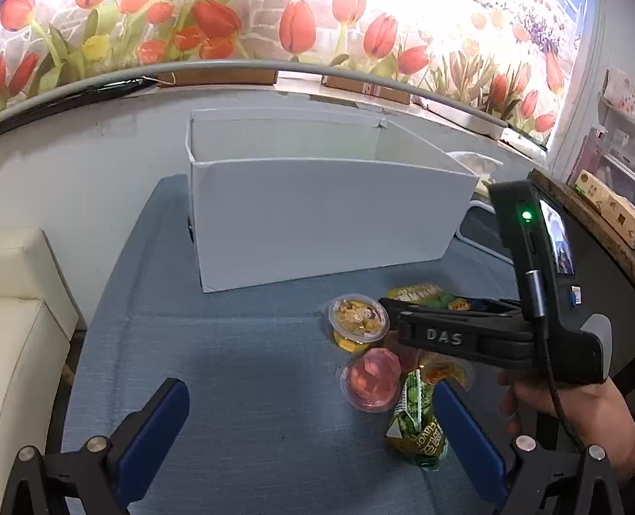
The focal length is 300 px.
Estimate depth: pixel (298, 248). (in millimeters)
Approx. 252 mm
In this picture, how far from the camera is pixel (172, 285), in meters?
Approx. 0.243 m
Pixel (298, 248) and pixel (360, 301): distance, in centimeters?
Approx. 6.9 cm
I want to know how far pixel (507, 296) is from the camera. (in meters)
Approx. 0.322 m
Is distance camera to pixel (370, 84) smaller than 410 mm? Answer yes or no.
No
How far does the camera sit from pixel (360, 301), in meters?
Approx. 0.227 m
